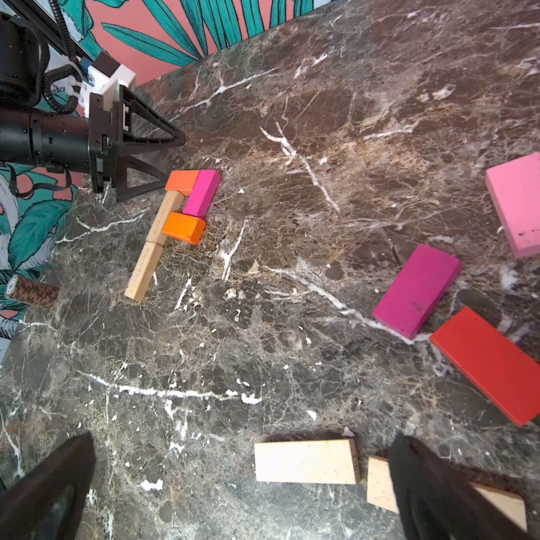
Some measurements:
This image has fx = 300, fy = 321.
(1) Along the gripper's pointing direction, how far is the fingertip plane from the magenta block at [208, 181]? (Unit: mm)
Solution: Estimated 331 mm.
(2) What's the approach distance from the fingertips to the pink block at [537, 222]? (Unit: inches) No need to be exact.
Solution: Roughly 5 in.
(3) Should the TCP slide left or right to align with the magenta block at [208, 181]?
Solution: Looks like left.
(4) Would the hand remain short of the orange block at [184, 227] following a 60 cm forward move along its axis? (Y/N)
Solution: N.
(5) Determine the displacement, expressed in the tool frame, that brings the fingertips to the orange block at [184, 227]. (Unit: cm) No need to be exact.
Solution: Move 7 cm left, 3 cm down and 30 cm forward.
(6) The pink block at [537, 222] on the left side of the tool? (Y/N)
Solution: N.
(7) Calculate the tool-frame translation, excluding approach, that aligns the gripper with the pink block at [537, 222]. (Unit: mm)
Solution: The sideways and vertical offset from the gripper's axis to the pink block at [537, 222] is 184 mm right and 33 mm up.
